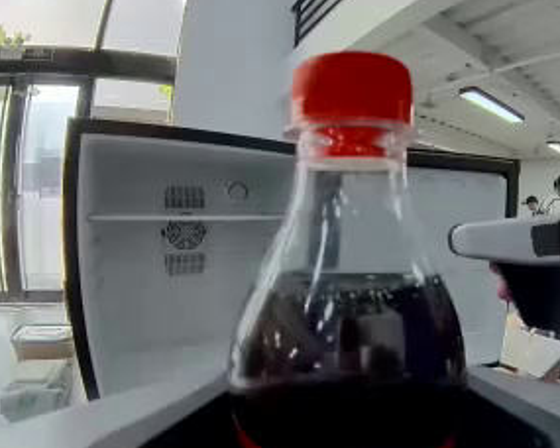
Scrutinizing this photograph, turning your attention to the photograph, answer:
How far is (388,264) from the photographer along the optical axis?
0.077m

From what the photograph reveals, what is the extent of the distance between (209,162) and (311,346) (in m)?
0.578

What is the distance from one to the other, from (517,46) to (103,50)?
425.7cm

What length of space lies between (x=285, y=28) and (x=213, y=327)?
12.522 ft

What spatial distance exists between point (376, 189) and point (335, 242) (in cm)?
1.9

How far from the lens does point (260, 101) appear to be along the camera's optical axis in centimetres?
338.0

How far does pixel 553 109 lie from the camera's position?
253.7 cm

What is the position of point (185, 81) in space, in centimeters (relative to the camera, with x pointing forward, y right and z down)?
(311.4, -107.4, -154.9)

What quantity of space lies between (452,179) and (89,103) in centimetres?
375.8

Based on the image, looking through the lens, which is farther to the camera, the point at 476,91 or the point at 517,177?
the point at 476,91

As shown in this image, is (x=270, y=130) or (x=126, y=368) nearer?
(x=126, y=368)

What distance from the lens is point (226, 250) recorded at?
71.2 cm

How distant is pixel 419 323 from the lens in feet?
0.234

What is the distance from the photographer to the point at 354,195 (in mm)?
81

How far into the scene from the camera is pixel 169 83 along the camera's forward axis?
3284 mm

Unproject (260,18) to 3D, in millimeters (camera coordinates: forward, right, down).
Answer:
(3277, -326, -2513)

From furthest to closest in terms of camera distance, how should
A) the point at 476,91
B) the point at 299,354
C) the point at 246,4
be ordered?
the point at 246,4
the point at 476,91
the point at 299,354

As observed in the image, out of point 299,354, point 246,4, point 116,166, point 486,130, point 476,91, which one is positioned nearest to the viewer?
point 299,354

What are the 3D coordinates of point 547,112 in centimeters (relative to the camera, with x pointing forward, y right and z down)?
(253.0, 312.1, -137.5)

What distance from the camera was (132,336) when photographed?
0.621 meters

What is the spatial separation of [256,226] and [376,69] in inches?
26.53

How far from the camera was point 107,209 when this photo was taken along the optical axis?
0.590 metres
